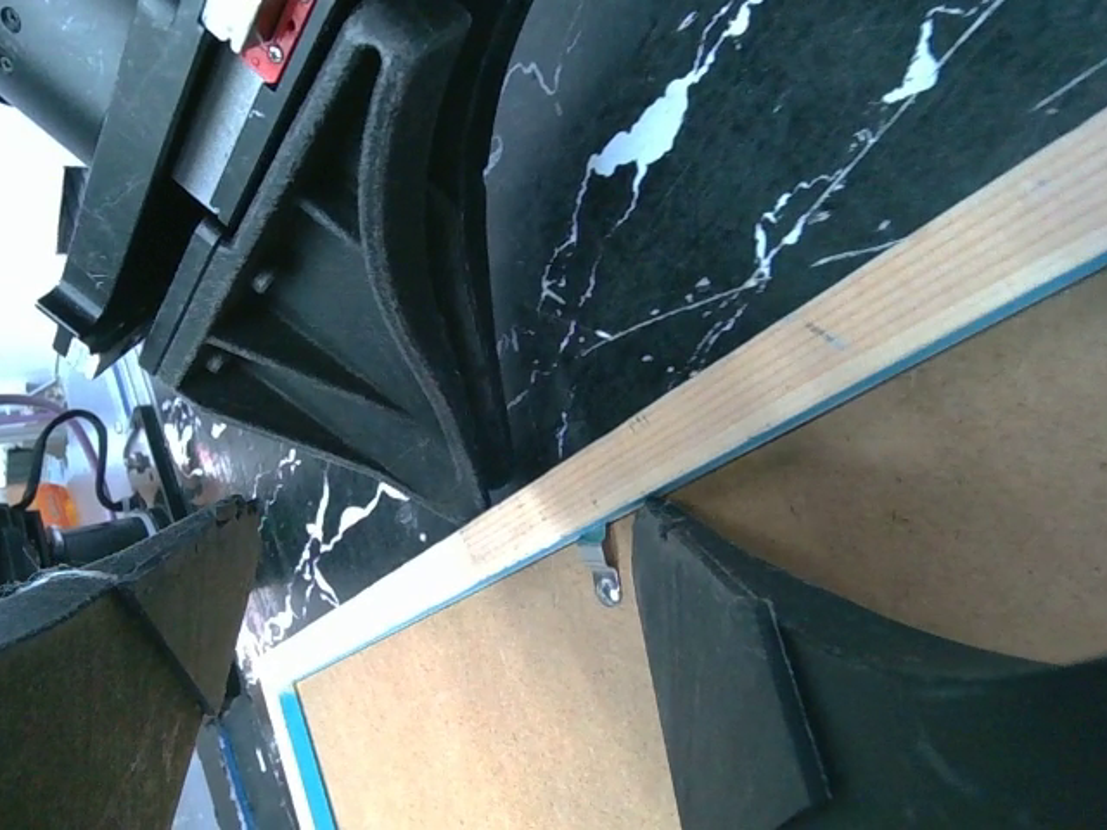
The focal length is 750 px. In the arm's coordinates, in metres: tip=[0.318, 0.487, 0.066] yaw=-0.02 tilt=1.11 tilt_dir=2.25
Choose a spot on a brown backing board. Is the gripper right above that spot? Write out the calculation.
Brown backing board: at (983, 500)
Spot straight below the gripper: (543, 492)
Error right in the image ~ 0.083 m
Error up in the image ~ 0.011 m
Image right, in the arm's axes = (cos(yaw), sin(yaw)) = (cos(-0.02), sin(-0.02)) = (1.000, -0.020)
Image up, in the arm's axes = (-sin(yaw), cos(yaw)) = (0.020, 1.000)
Move = error right * image right + error up * image up = 0.083 * (1.000, -0.020) + 0.011 * (0.020, 1.000) = (0.083, 0.009) m
Target = tip + move = (0.318, 0.487) + (0.083, 0.009) = (0.401, 0.496) m
Distance to move = sqrt(0.083**2 + 0.009**2) = 0.083 m
Lined up (within 0.02 m)? 0.083 >= 0.02, so no
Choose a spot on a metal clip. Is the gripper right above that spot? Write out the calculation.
Metal clip: at (597, 557)
Spot straight below the gripper: (543, 492)
Error right in the image ~ 0.005 m
Error up in the image ~ -0.017 m
Image right, in the arm's axes = (cos(yaw), sin(yaw)) = (cos(-0.02), sin(-0.02)) = (1.000, -0.020)
Image up, in the arm's axes = (-sin(yaw), cos(yaw)) = (0.020, 1.000)
Move = error right * image right + error up * image up = 0.005 * (1.000, -0.020) + (-0.017) * (0.020, 1.000) = (0.005, -0.017) m
Target = tip + move = (0.318, 0.487) + (0.005, -0.017) = (0.323, 0.470) m
Distance to move = sqrt(0.005**2 + (-0.017)**2) = 0.018 m
Lined up (within 0.02 m)? 0.018 < 0.02, so yes
